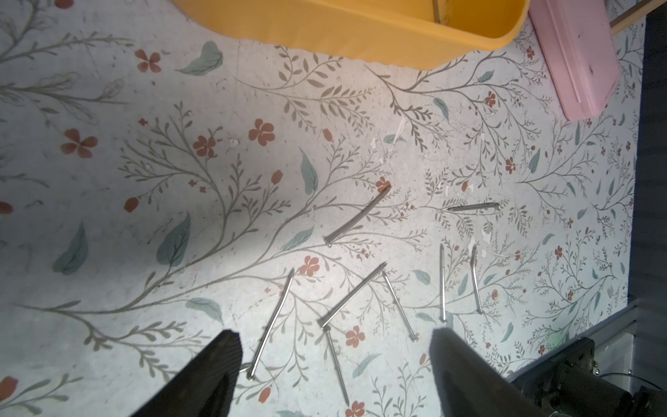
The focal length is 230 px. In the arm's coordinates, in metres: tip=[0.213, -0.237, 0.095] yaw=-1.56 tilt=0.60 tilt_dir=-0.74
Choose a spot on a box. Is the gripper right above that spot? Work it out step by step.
Box: pixel (360, 32)
Going straight down, the gripper lands at: (285, 278)
Error right in the picture ≈ 0.036 m
Error up in the picture ≈ 0.145 m
Picture right, in the arm's axes = (cos(yaw), sin(yaw)) = (cos(-1.56), sin(-1.56)) = (0.011, -1.000)
Picture up, in the arm's axes = (-sin(yaw), cos(yaw)) = (1.000, 0.011)
Move = error right * picture right + error up * picture up = 0.036 * (0.011, -1.000) + 0.145 * (1.000, 0.011) = (0.145, -0.034) m
New position = tip + move = (0.213, -0.237) + (0.145, -0.034) = (0.358, -0.271) m
Length of the move = sqrt(0.145^2 + (-0.034)^2) = 0.149 m
Lined up (within 0.02 m)? 0.149 >= 0.02, so no
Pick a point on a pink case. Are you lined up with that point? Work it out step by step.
Pink case: pixel (574, 62)
Going straight down, the gripper lands at: (285, 278)
Error right in the picture ≈ 0.322 m
Error up in the picture ≈ 0.197 m
Picture right, in the arm's axes = (cos(yaw), sin(yaw)) = (cos(-1.56), sin(-1.56)) = (0.011, -1.000)
Picture up, in the arm's axes = (-sin(yaw), cos(yaw)) = (1.000, 0.011)
Move = error right * picture right + error up * picture up = 0.322 * (0.011, -1.000) + 0.197 * (1.000, 0.011) = (0.201, -0.320) m
New position = tip + move = (0.213, -0.237) + (0.201, -0.320) = (0.414, -0.557) m
Length of the move = sqrt(0.201^2 + (-0.320)^2) = 0.378 m
Lined up (within 0.02 m)? 0.378 >= 0.02, so no
